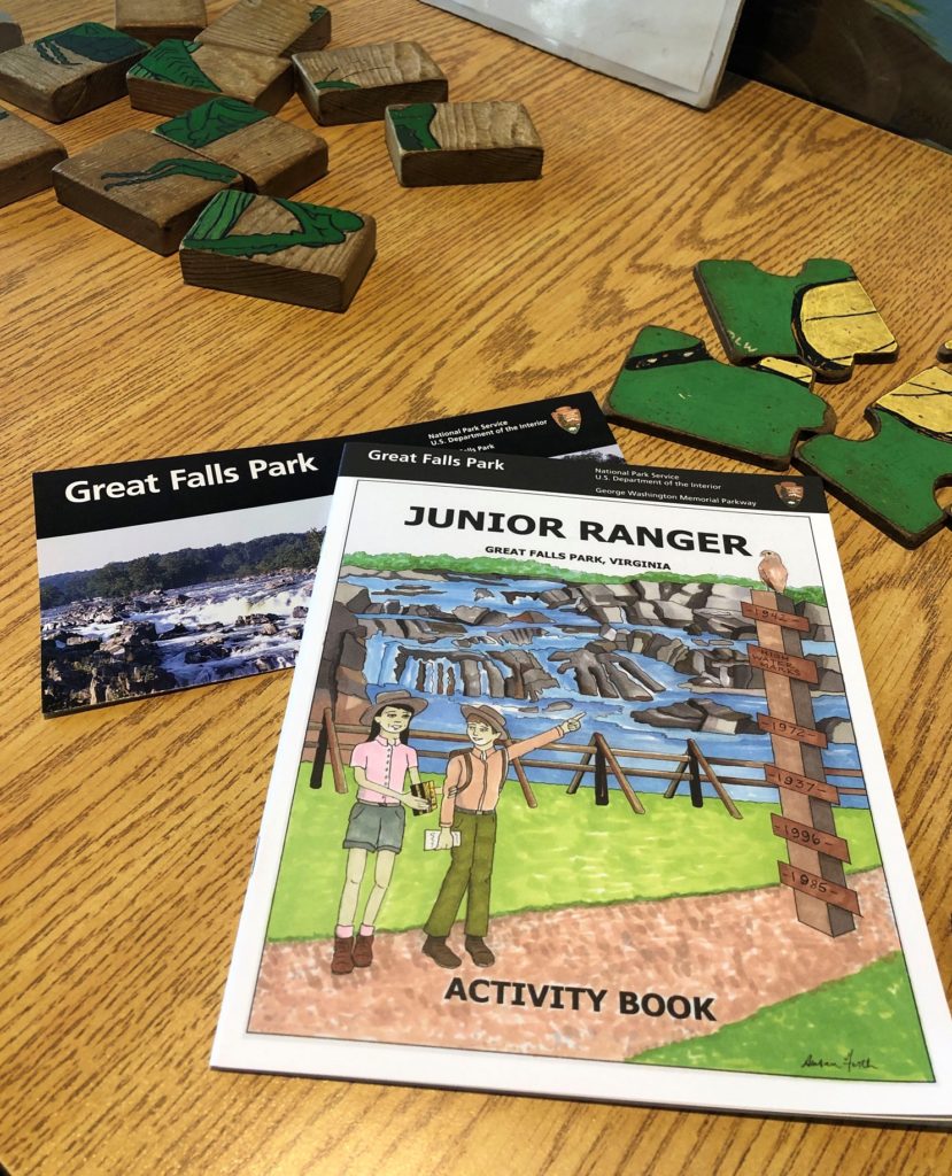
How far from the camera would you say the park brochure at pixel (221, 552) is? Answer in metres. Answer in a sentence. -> In camera coordinates, the park brochure at pixel (221, 552) has a depth of 0.527 metres.
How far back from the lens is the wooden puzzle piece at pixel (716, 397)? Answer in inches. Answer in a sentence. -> The camera is separated from the wooden puzzle piece at pixel (716, 397) by 23.1 inches.
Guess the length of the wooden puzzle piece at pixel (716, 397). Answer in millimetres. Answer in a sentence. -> The length of the wooden puzzle piece at pixel (716, 397) is about 86 millimetres.
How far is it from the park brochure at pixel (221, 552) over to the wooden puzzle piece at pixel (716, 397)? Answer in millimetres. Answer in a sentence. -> The actual distance between the park brochure at pixel (221, 552) and the wooden puzzle piece at pixel (716, 397) is close to 204 millimetres.
